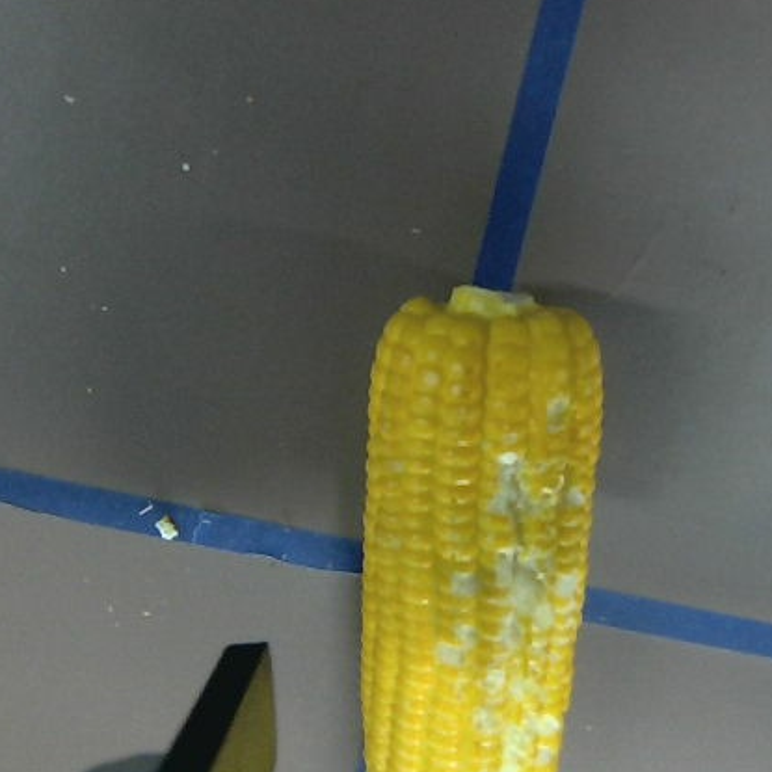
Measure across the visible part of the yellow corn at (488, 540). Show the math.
Real size ≈ 5.0 cm
Endpoints: (362, 535), (589, 545)
Size in pixels = √((589 − 362)² + (545 − 535)²) = 227 px
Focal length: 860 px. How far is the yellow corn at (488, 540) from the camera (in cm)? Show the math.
Distance from the camera = focal length × real size / size in pixels = 860 × 5.0 / 227 = 18.9 cm
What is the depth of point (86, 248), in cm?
20.8
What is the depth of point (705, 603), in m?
0.23
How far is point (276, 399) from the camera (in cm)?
21.7
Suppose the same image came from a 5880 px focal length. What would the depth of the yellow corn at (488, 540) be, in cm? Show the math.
Distance from the camera = focal length × real size / size in pixels = 5880 × 5.0 / 227 = 129.5 cm
